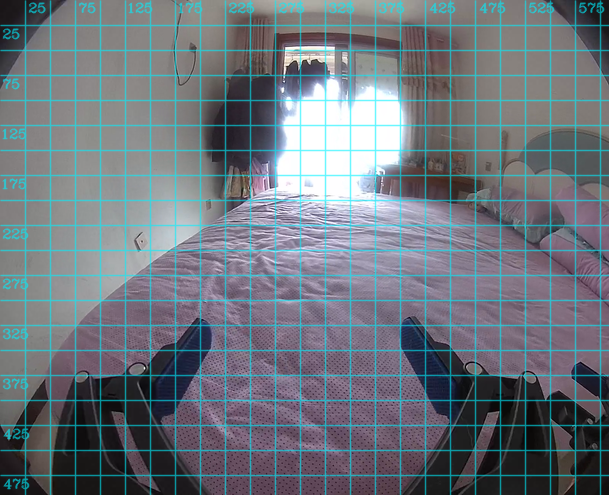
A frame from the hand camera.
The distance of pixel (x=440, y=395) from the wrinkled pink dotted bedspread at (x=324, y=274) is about 40.8 cm.
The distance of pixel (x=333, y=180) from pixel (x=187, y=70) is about 199.9 cm.
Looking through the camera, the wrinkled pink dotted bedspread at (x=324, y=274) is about 47.1 cm away.
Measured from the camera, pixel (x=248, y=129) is 188.5 cm away.
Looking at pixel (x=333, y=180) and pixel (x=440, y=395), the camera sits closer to pixel (x=440, y=395).
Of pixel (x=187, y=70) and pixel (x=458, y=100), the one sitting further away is pixel (x=458, y=100).
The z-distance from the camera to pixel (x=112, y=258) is 98.1 cm.
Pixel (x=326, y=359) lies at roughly 27.5 cm from the camera.
